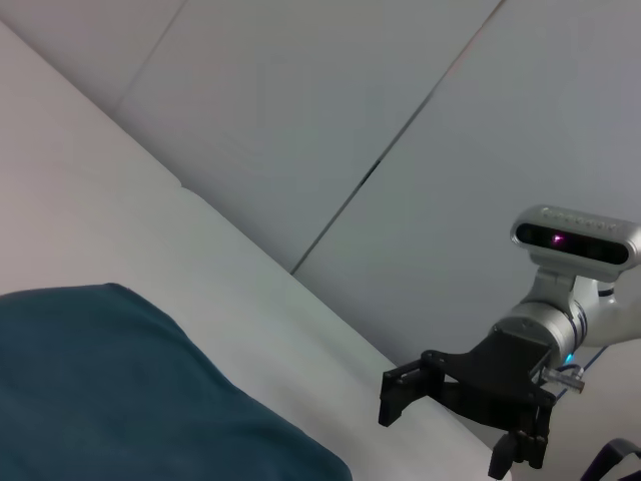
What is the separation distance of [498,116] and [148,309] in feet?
1.798

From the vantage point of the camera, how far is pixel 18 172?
1.871 feet

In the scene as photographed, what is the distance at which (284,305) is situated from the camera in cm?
73.4

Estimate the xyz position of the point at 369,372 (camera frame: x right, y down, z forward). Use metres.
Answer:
(0.066, 0.152, 0.727)

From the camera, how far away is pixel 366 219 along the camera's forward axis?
2.832ft

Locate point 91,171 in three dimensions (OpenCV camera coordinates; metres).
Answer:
(-0.251, -0.082, 0.694)

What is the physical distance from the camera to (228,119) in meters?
0.915

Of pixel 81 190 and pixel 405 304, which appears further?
pixel 405 304

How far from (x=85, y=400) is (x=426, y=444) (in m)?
0.411

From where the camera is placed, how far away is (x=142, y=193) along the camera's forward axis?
29.26 inches

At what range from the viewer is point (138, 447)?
347 millimetres

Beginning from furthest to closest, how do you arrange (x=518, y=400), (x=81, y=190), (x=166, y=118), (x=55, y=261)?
(x=166, y=118)
(x=81, y=190)
(x=55, y=261)
(x=518, y=400)

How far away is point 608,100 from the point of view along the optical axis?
30.66 inches

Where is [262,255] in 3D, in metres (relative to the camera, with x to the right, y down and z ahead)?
(-0.071, 0.015, 0.851)

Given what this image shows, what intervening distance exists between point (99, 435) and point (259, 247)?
0.576m

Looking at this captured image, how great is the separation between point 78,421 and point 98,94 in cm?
74.8

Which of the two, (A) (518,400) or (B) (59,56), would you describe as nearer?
(A) (518,400)

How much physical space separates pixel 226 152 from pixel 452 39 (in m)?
0.357

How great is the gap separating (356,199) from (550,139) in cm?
26.6

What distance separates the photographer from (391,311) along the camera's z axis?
857 mm

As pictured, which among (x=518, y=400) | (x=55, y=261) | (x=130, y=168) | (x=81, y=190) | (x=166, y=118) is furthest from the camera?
(x=166, y=118)

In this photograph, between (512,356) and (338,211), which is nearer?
(512,356)

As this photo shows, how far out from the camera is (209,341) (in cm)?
53.1
